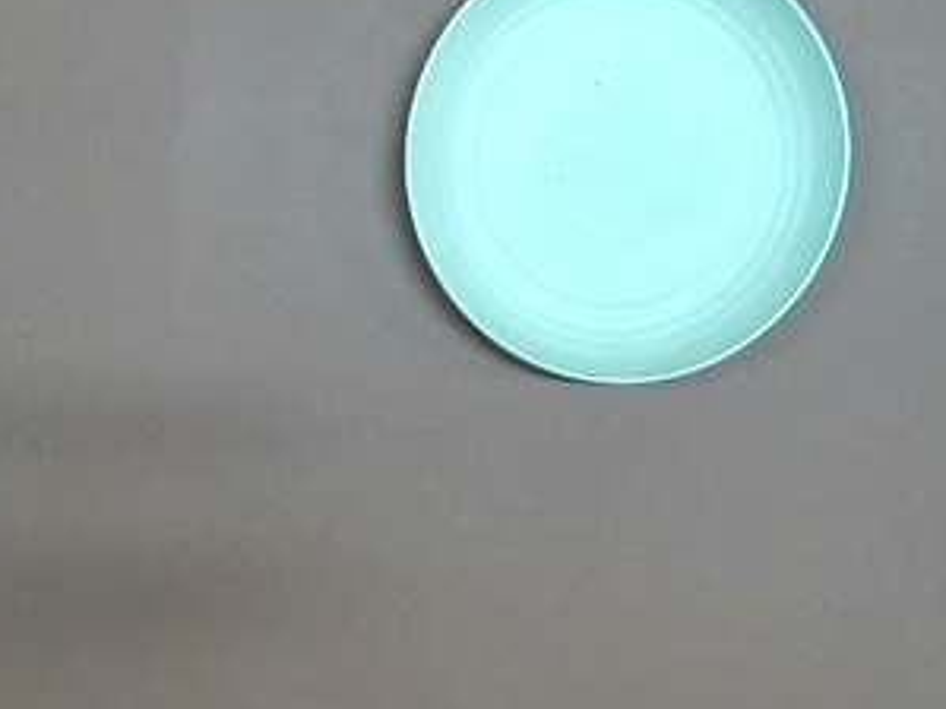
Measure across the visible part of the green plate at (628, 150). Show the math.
True span ≈ 22.9 cm
Edge pixels: (403, 156), (852, 156)
Span in pixels = 852 − 403 = 449 px
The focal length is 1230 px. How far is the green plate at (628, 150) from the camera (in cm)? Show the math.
Distance from the camera = focal length × true span / span in pixels = 1230 × 22.9 / 449 = 62.7 cm
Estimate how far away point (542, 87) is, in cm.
62.4
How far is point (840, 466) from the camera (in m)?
0.652
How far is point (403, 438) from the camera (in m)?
0.647
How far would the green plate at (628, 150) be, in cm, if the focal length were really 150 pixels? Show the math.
Distance from the camera = focal length × true span / span in pixels = 150 × 22.9 / 449 = 7.7 cm
